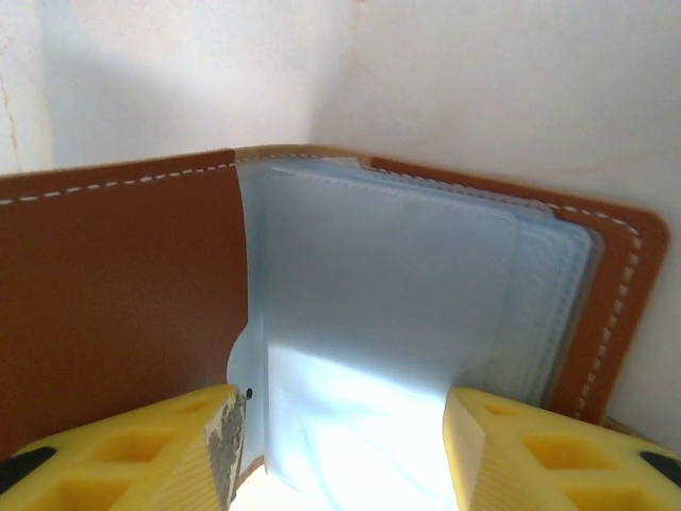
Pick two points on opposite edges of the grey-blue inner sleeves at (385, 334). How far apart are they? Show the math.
True size: about 7.7 cm
Opposite edges: (254, 334), (565, 334)
Size in the image = 565 - 254 = 311 px
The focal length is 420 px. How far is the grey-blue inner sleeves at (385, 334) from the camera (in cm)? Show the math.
Distance from the camera = focal length * true size / size in the image = 420 * 7.7 / 311 = 10.4 cm
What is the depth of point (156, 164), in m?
0.078
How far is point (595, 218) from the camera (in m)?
0.074
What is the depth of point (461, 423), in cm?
8.5
